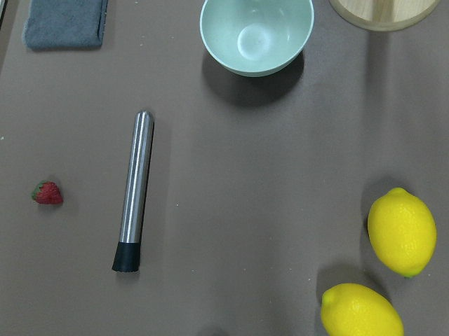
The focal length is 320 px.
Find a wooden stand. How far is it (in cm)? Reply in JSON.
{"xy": [381, 15], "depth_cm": 40.7}
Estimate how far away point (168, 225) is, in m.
0.419
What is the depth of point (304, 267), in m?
0.388
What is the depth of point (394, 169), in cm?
38.8
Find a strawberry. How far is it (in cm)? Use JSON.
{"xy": [45, 192], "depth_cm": 42.3}
